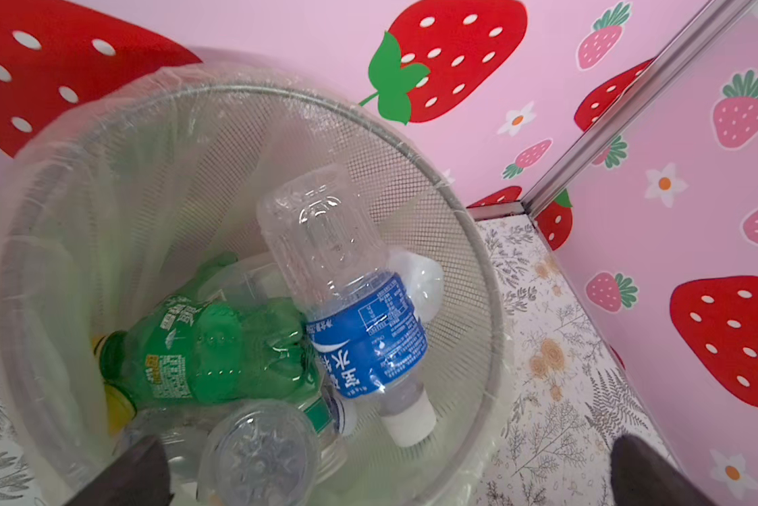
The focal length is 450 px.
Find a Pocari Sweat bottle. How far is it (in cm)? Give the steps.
Pixel: (352, 339)
Edge pixels: (308, 333), (404, 289)
Size in the image = √((404 − 308)² + (333 − 289)²) = 106 px
Physical size ≈ 6.2 cm
Depth = focal length × physical size ÷ size in the image = 450 × 6.2 ÷ 106 = 26.3 cm
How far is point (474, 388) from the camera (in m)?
0.26
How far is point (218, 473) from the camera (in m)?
0.22
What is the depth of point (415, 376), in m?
0.27
